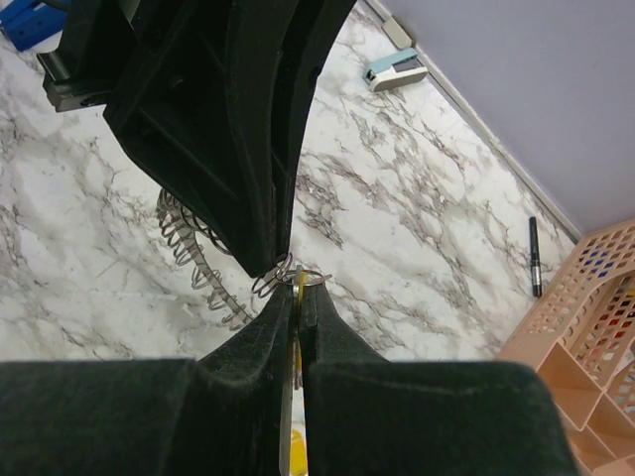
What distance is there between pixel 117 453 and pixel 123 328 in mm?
453

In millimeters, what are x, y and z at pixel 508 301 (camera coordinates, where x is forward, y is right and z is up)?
(571, 278, -91)

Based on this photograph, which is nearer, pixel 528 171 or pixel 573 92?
pixel 573 92

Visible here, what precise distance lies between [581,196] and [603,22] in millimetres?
258

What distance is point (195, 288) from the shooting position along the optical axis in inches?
17.71

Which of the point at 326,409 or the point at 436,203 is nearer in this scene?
the point at 326,409

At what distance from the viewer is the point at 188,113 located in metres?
0.139

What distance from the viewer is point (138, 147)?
0.487 ft

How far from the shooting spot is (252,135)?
0.410ft

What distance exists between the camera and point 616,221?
60.3cm

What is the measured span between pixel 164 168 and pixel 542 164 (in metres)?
0.655

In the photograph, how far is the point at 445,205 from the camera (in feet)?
1.939

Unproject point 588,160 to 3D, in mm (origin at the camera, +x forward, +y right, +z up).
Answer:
(580, 405, 120)

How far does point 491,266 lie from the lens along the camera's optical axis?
0.581 metres

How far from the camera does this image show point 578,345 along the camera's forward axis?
56.8 centimetres

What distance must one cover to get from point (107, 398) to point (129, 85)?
124mm

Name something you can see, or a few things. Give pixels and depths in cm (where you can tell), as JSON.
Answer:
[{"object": "yellow-tagged key", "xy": [300, 284], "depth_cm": 13.7}, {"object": "keyring coil", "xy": [198, 256]}, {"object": "black pen", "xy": [535, 256], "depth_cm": 60.2}]

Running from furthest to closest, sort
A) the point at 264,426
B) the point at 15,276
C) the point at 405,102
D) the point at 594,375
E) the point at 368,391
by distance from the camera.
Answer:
the point at 405,102, the point at 594,375, the point at 15,276, the point at 264,426, the point at 368,391
